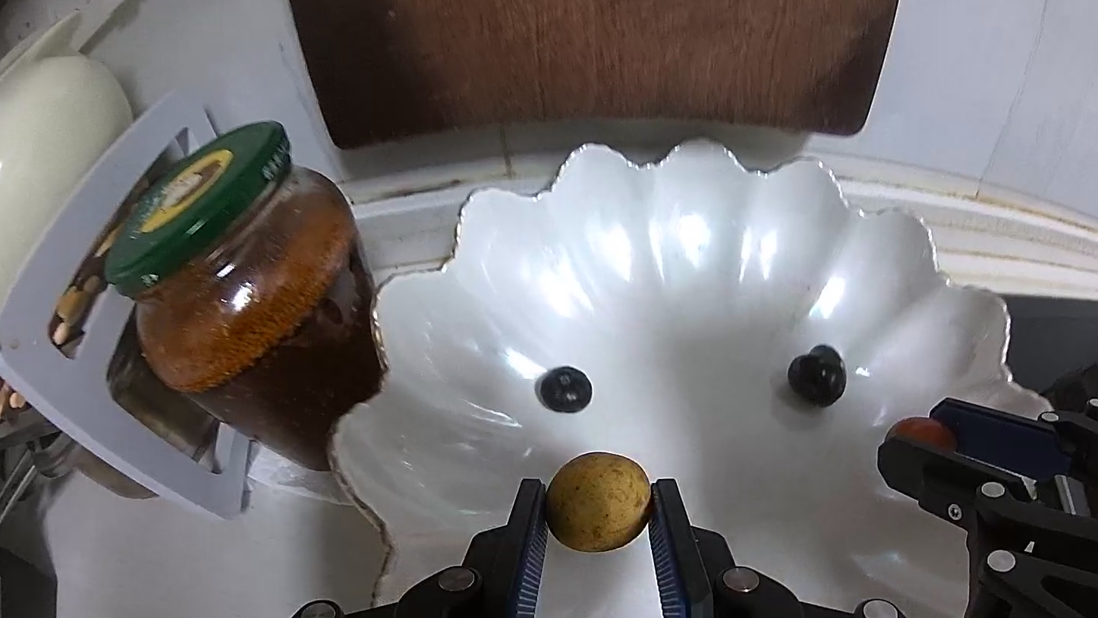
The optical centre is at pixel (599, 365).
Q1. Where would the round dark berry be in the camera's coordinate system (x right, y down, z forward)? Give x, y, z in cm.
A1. -1.4, 0.6, 20.0

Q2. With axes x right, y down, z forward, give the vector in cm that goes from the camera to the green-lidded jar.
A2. -10.7, -2.1, 11.6

